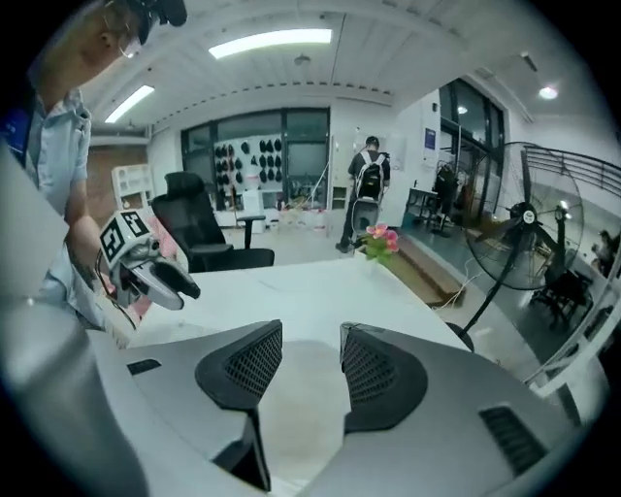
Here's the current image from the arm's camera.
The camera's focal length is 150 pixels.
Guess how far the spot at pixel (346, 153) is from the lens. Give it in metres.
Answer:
I'd say 2.07 meters.
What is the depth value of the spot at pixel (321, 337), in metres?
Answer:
It's 0.25 meters away.
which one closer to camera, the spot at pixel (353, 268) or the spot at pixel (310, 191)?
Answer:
Going with the spot at pixel (353, 268).
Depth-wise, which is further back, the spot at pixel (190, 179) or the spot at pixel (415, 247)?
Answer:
The spot at pixel (415, 247) is the farther one.
